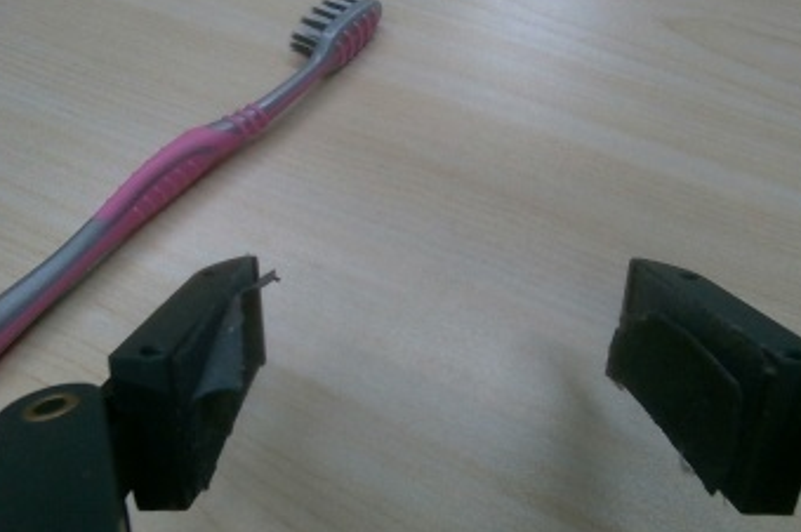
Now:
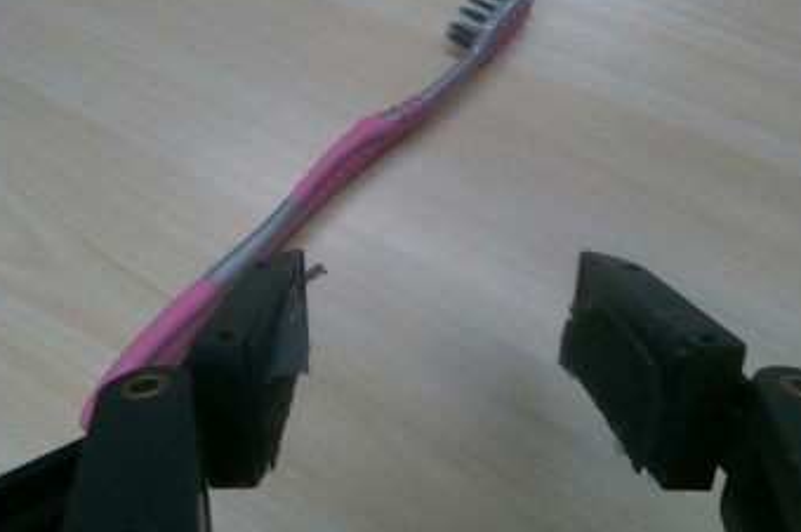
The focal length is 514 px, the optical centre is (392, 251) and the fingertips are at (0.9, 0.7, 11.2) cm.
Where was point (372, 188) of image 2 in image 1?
[201, 206]
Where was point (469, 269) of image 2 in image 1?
[307, 288]
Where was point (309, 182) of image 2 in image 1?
[120, 199]
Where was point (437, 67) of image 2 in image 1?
[279, 78]
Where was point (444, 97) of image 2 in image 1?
[282, 107]
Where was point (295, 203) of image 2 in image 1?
[103, 223]
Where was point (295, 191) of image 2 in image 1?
[102, 210]
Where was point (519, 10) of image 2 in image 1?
[363, 19]
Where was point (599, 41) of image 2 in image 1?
[450, 51]
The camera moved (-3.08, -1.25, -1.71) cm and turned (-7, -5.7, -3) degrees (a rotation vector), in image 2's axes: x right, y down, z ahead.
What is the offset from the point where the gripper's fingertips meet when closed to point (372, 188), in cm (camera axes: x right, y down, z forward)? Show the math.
Same point in image 1: (201, 206)
Lens distortion: small
With the camera's turn undone = (201, 206) rotated by (7, 5.7, 3) degrees = (258, 136)
Parallax in x = 258 - 372 = -114 px
Pixels from centre = 258 - 392 = -134 px
Depth = (focal length * move right - pixels from centre * move ahead) / parallax = (514 * (-3.08) - (-134) * (-1.71)) / (-114) = (-1583.12 - 229.14) / (-114) = -1812.26 / (-114) = 15.9 cm
Right of the camera = (x - centre x) * depth / focal length = (372 - 392) * 15.9 / 514 = -0.6 cm
Down from the camera = (y - centre y) * depth / focal length = (188 - 251) * 15.9 / 514 = -1.9 cm
From the fingertips = (right, down, depth) - fingertips = (-0.6, -1.9, 15.9) - (0.9, 0.7, 11.2) = (-1.5, -2.6, 4.7) cm
Between the fingers? no
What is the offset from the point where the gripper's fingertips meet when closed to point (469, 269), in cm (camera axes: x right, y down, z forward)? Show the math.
Same point in image 1: (307, 288)
Lens distortion: small
With the camera's turn undone = (307, 288) rotated by (7, 5.7, 3) degrees = (359, 222)
Parallax in x = 359 - 469 = -110 px
Pixels from centre = 359 - 392 = -33 px
Depth = (focal length * move right - pixels from centre * move ahead) / parallax = (514 * (-3.08) - (-33) * (-1.71)) / (-110) = (-1583.12 - 56.43) / (-110) = -1639.55 / (-110) = 14.9 cm
Right of the camera = (x - centre x) * depth / focal length = (469 - 392) * 14.9 / 514 = 2.2 cm
Down from the camera = (y - centre y) * depth / focal length = (269 - 251) * 14.9 / 514 = 0.5 cm
From the fingertips = (right, down, depth) - fingertips = (2.2, 0.5, 14.9) - (0.9, 0.7, 11.2) = (1.3, -0.2, 3.7) cm
Between the fingers? no
